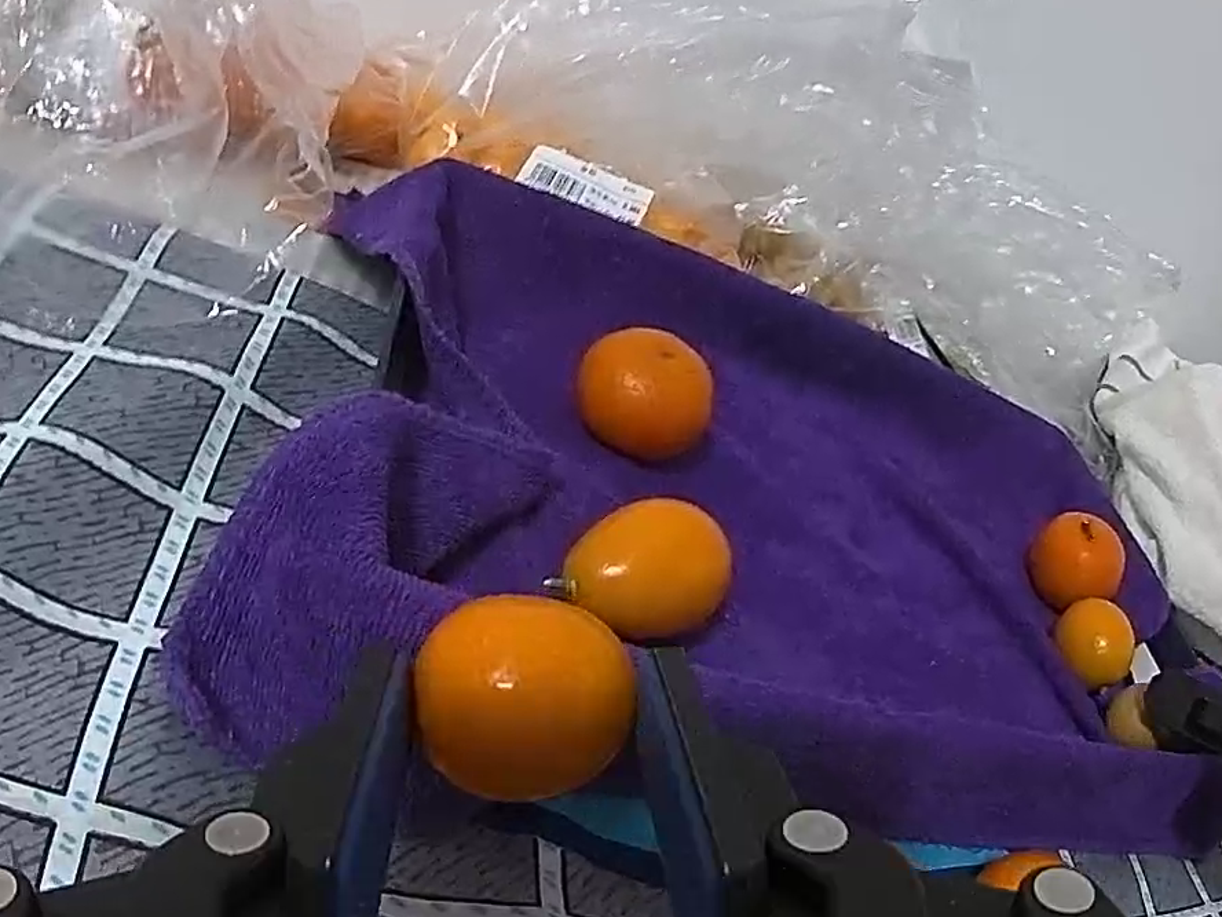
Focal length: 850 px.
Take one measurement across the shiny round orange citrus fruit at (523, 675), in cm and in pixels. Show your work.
Real span ≈ 2.9 cm
Endpoints: (523, 596), (523, 800)
Span in the image = 800 - 596 = 204 px
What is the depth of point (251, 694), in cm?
13.7
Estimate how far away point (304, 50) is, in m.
0.294
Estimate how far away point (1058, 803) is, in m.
0.183
